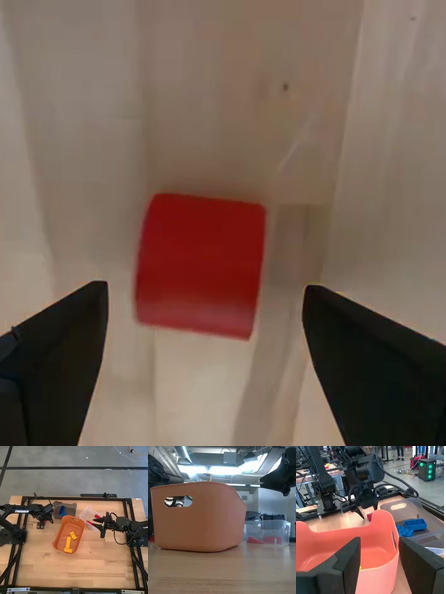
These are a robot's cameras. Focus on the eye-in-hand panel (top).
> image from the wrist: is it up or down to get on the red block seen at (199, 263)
up
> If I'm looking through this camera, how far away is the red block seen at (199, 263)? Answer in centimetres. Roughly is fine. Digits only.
10
